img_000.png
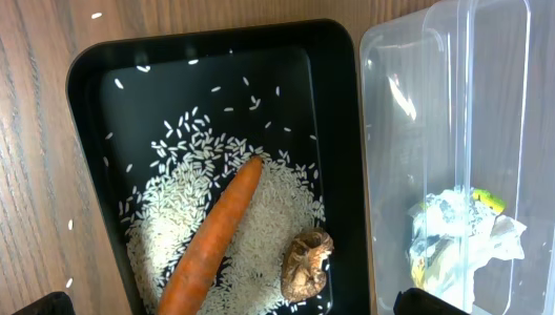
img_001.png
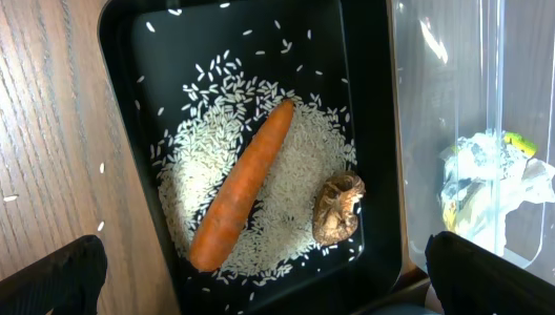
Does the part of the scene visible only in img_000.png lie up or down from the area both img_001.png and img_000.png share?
Up.
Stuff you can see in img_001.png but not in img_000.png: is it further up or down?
Down.
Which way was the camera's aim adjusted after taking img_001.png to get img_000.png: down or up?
Up.
